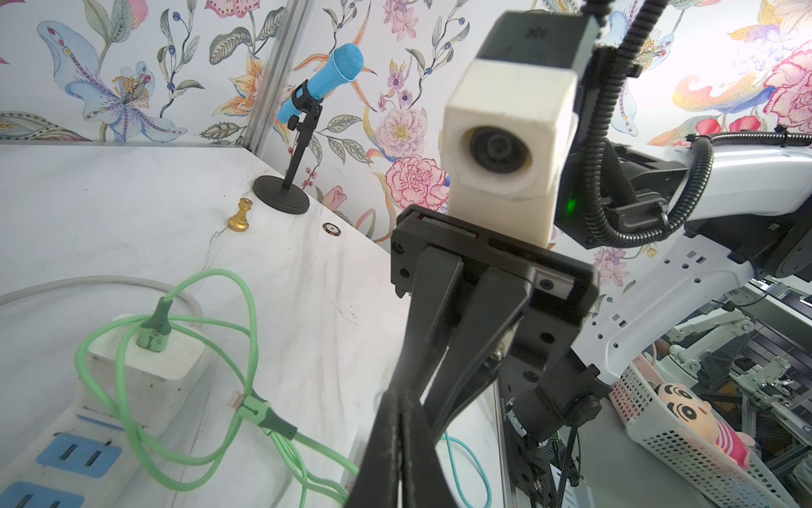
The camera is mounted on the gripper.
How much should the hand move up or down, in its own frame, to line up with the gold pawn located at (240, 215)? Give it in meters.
Down by 0.067 meters.

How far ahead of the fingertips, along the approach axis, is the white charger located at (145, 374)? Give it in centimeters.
5.5 centimeters.

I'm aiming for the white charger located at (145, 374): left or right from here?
Left.

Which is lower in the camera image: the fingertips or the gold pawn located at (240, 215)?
The fingertips.

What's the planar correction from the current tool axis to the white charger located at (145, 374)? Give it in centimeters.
Left by 15.0 centimeters, down by 4.8 centimeters.

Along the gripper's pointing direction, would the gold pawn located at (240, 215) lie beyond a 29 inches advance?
Nope.

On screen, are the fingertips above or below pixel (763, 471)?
Above.

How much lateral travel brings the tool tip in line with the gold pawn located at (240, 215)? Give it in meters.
Left by 0.246 meters.

